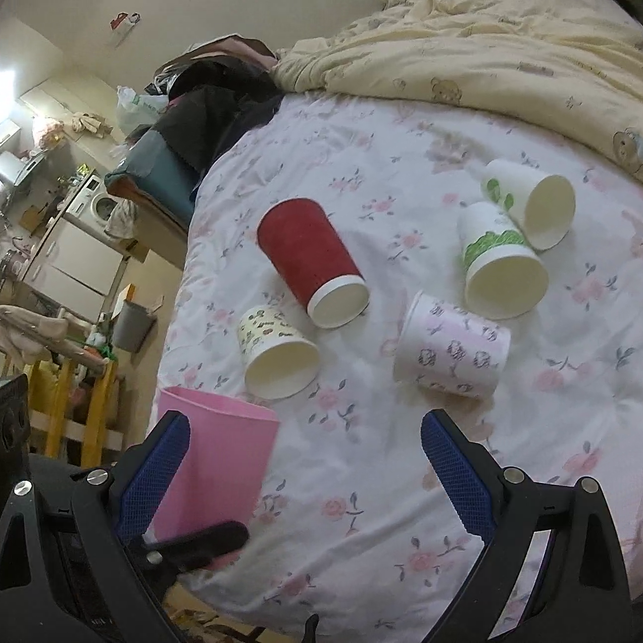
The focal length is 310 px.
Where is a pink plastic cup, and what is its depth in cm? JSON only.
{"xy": [217, 483], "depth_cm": 12.2}
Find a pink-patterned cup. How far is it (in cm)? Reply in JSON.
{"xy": [453, 351], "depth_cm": 17.3}
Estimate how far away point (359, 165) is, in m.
0.40
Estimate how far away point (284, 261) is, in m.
0.29
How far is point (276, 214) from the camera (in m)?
0.30
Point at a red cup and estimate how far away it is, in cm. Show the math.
Location: (296, 235)
Opposite edges: (284, 280), (343, 244)
Span in pixels = √((343 - 284)² + (280 - 244)²) = 69 px
Physical span ≈ 6.7 cm
Depth = focal length × physical span / span in pixels = 310 × 6.7 / 69 = 30.1 cm
